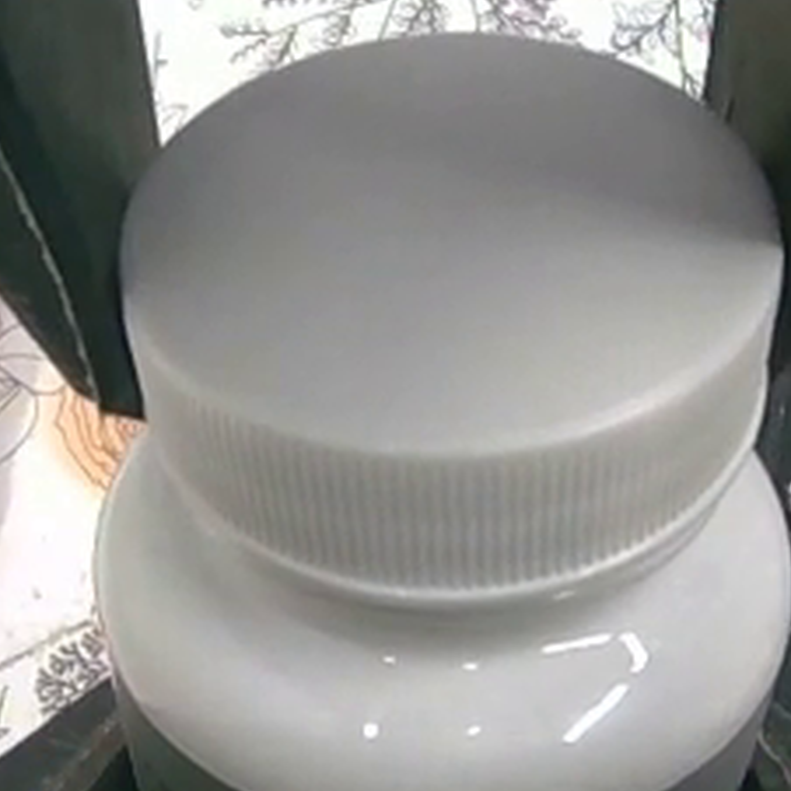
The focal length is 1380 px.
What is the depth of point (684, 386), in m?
0.074
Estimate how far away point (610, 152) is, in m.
0.083
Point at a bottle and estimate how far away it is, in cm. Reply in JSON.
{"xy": [449, 586], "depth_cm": 7.8}
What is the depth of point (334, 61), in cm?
9.0
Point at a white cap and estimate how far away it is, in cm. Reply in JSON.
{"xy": [456, 278], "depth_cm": 7.7}
